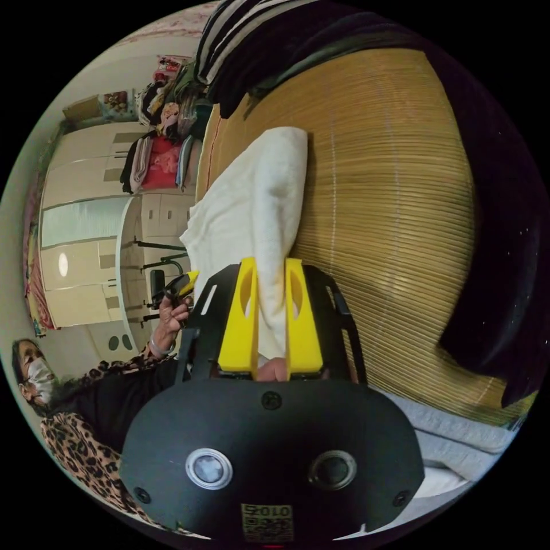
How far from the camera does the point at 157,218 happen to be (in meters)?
1.544

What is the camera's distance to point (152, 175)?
111.4 cm

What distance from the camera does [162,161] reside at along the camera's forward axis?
41.53 inches

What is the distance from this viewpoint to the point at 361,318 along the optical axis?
0.516ft

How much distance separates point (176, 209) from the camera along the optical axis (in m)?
1.649

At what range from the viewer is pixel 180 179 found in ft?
3.915

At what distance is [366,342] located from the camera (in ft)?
0.507

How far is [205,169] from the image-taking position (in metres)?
0.451

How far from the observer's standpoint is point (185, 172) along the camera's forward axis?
1.146 meters
